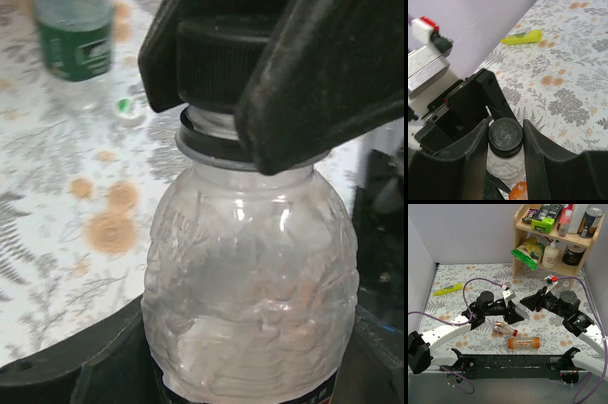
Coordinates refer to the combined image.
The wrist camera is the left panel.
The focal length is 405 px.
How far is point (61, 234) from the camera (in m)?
0.361
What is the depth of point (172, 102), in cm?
8.9
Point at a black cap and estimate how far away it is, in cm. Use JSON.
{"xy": [219, 57], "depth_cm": 6.8}
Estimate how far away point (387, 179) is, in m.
0.510
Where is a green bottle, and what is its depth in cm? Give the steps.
Location: (75, 37)
Edge pixels: (41, 53), (111, 53)
Size in pixels = 111 - 41 = 70 px
Real size ≈ 6.1 cm
Distance from the camera = focal length × real size / size in pixels = 405 × 6.1 / 70 = 35.3 cm
